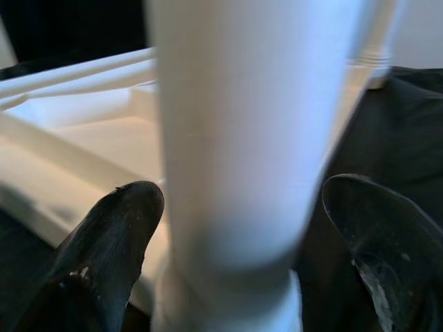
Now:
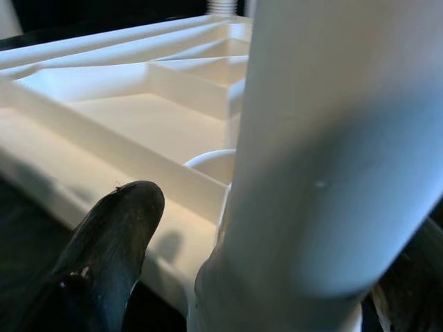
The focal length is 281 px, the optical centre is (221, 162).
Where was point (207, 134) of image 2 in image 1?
hidden
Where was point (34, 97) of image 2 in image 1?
[22, 125]
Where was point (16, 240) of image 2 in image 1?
[2, 258]
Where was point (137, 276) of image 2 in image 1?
on the gripper
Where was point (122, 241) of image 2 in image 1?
on the gripper
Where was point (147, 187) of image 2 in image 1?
on the gripper
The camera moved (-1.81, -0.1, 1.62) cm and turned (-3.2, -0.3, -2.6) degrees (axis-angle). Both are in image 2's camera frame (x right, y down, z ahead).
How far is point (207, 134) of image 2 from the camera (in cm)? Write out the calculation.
Same point in image 1: hidden, so can't triangulate
Depth by eye ≈ 22.0 cm
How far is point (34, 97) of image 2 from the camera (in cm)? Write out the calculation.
Same point in image 1: (22, 125)
Lens distortion: small
Without the rotation = (22, 125) rotated by (3.2, 0.3, 2.6) degrees = (25, 100)
Disparity in x = 25 − 34 = -9 px, too small to triangulate
Depth by eye ≈ 20.7 cm
